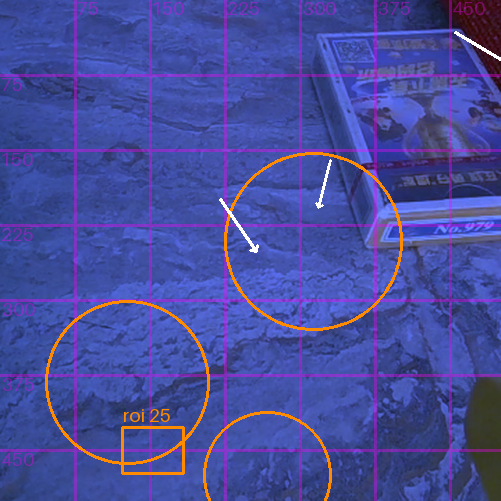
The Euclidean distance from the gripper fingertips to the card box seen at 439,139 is 0.130m.
